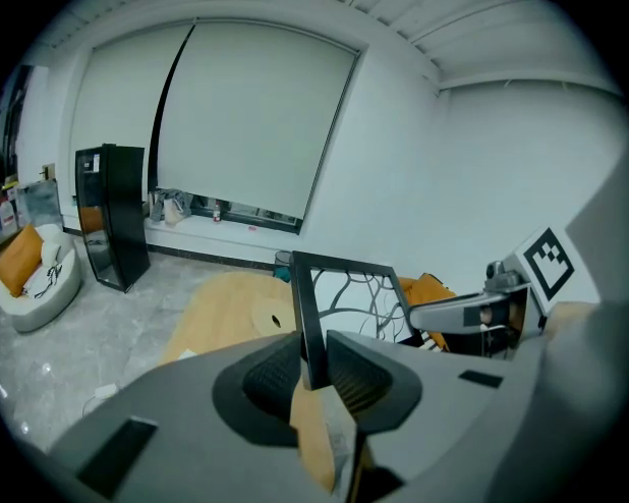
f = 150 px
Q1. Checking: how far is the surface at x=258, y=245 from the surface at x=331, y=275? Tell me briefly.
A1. A string stretched from the surface at x=258, y=245 to the surface at x=331, y=275 would measure 1437 millimeters.

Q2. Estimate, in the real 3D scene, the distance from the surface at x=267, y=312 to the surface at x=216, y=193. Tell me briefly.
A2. The real-world distance between the surface at x=267, y=312 and the surface at x=216, y=193 is approximately 1392 millimeters.

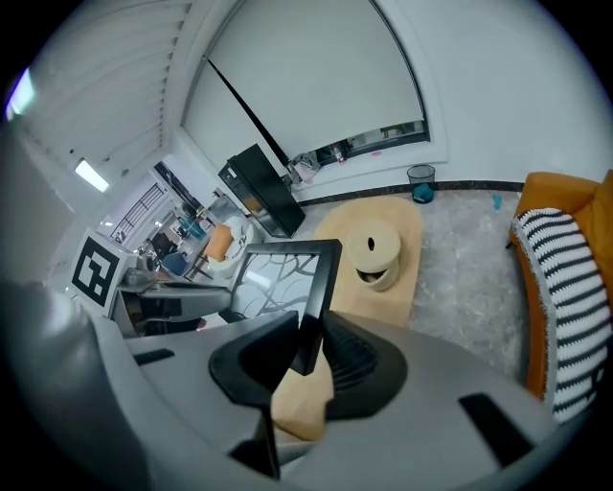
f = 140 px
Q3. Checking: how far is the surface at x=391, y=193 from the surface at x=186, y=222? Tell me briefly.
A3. A string stretched from the surface at x=391, y=193 to the surface at x=186, y=222 would measure 6116 millimeters.

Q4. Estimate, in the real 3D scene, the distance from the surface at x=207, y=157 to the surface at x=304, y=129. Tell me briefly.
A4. The real-world distance between the surface at x=207, y=157 and the surface at x=304, y=129 is approximately 2526 millimeters.

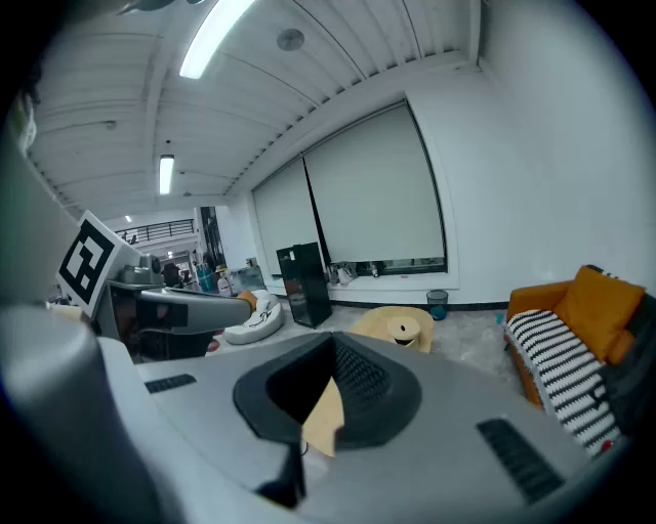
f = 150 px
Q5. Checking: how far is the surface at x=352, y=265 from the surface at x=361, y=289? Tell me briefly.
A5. A string stretched from the surface at x=352, y=265 to the surface at x=361, y=289 would measure 394 millimeters.

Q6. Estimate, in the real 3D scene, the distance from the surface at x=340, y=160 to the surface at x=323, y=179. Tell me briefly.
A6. The real-world distance between the surface at x=340, y=160 and the surface at x=323, y=179 is approximately 403 millimeters.

